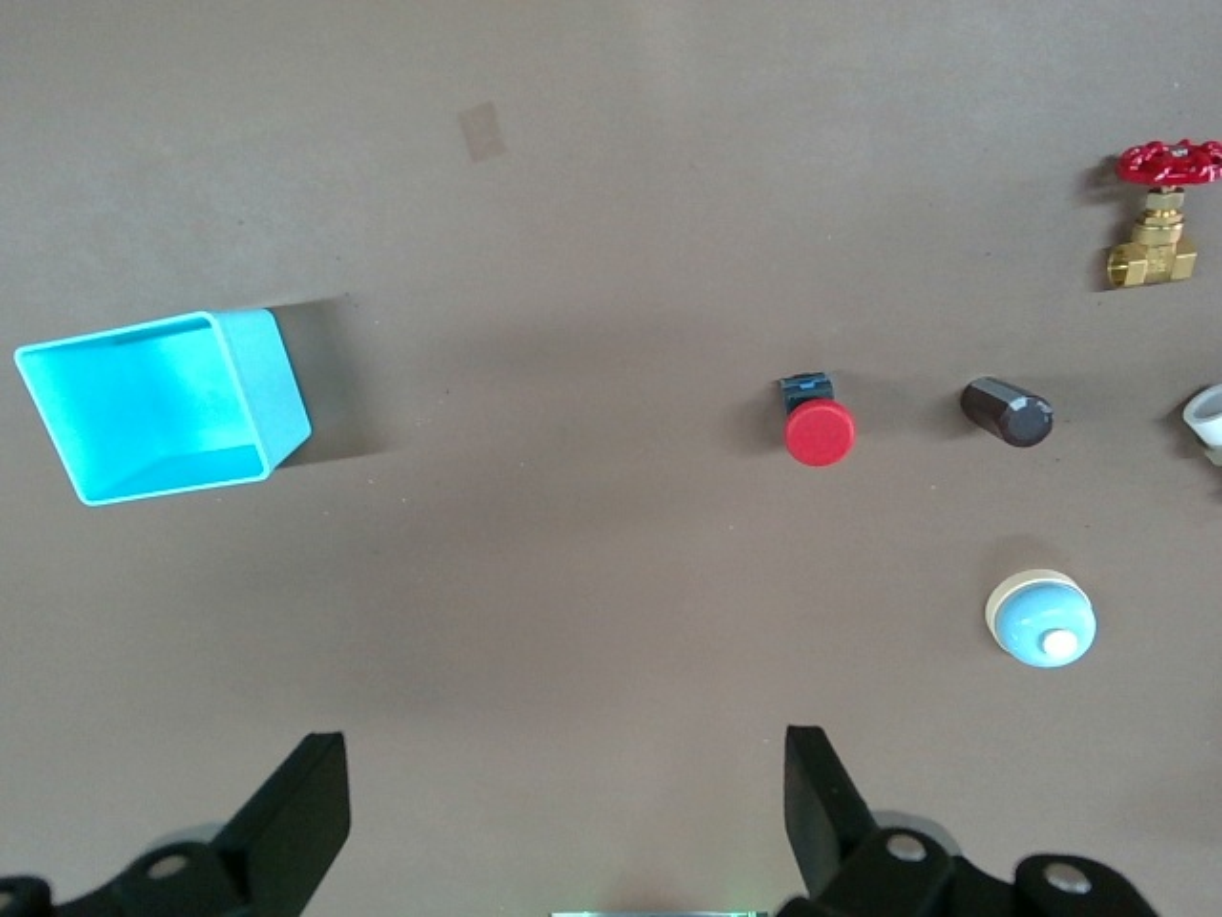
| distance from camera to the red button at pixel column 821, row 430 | 40.4 cm. |
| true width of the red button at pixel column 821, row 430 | 3.7 cm. |
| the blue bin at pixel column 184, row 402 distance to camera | 53.6 cm. |
